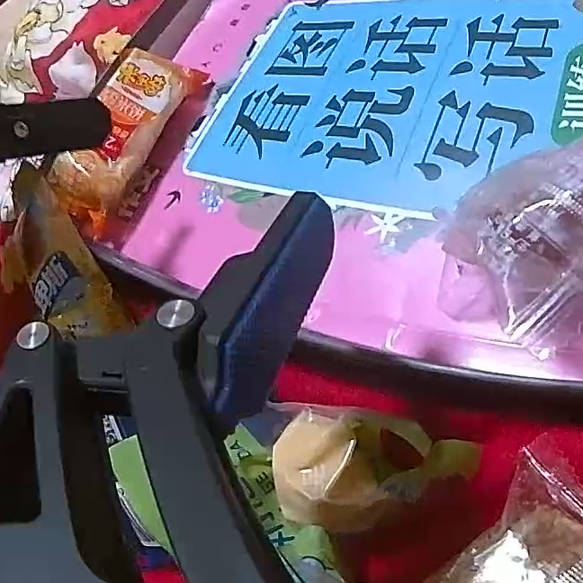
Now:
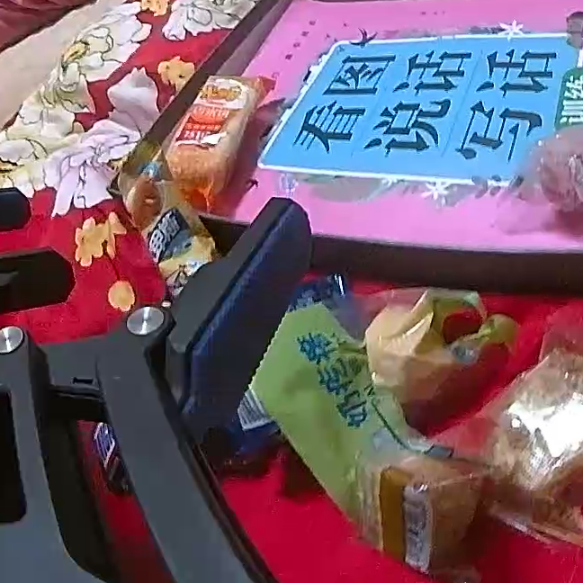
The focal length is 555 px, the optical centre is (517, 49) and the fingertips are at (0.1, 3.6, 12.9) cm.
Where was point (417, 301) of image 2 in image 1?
[335, 422]
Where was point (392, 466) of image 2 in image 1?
out of view
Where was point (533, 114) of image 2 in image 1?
[522, 113]
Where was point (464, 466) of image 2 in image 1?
out of view
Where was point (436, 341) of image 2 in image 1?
[362, 476]
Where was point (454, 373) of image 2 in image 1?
[393, 509]
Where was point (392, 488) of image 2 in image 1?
out of view
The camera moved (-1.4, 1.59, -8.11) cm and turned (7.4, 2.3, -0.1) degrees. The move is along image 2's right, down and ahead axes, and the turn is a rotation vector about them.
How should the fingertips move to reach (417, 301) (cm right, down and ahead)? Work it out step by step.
Same point in image 1: (335, 422)
Lens distortion: too large to triangulate
Depth: about 17.4 cm
Right of the camera: about -3.4 cm
Down from the camera: about 8.6 cm
Offset = (right, down, depth) - fingertips = (-3.4, 8.6, 17.4) - (0.1, 3.6, 12.9) = (-3.5, 5.0, 4.5) cm
Between the fingers? no
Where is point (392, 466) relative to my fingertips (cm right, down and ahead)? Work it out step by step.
Same point in image 1: out of view, so can't triangulate
Depth: about 11.9 cm
Right of the camera: about -3.5 cm
Down from the camera: about 11.6 cm
Offset = (right, down, depth) - fingertips = (-3.5, 11.6, 11.9) - (0.1, 3.6, 12.9) = (-3.6, 8.0, -1.0) cm
Between the fingers? no
